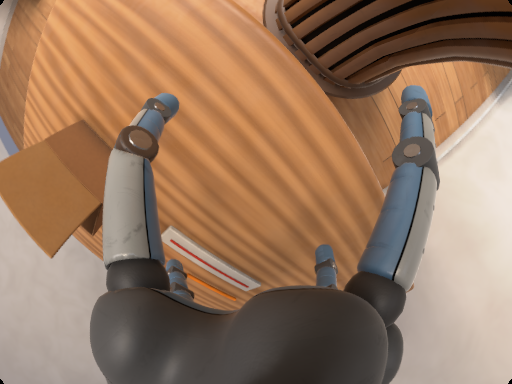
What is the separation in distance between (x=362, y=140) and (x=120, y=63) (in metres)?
1.129

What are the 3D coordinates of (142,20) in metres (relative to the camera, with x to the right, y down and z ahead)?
(-0.160, -0.242, 0.156)

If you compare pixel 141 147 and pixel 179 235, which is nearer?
pixel 141 147

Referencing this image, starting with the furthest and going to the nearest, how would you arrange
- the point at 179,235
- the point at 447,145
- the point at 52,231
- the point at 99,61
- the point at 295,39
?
the point at 447,145, the point at 295,39, the point at 179,235, the point at 99,61, the point at 52,231

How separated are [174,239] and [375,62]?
0.719 metres

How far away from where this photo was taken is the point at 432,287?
0.544 meters

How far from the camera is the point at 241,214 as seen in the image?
337 millimetres

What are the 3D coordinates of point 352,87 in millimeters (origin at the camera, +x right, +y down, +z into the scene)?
(339, -368, 542)

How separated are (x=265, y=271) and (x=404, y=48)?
25.86 inches

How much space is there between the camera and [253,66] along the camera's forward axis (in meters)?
0.202

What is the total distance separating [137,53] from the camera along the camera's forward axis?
0.185 metres

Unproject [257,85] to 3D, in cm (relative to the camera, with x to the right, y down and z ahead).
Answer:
(0.2, -13.5, 21.6)

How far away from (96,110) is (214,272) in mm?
437

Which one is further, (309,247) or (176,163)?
(309,247)

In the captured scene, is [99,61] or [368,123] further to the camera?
[368,123]

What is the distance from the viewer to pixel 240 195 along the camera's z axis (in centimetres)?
31.4

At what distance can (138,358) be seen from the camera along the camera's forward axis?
0.026 metres

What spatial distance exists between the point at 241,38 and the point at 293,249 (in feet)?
1.257

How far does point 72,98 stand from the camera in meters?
0.212

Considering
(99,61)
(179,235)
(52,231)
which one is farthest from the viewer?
(179,235)

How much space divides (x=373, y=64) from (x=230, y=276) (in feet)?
2.374

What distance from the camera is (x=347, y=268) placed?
425 mm

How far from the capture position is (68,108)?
222 millimetres
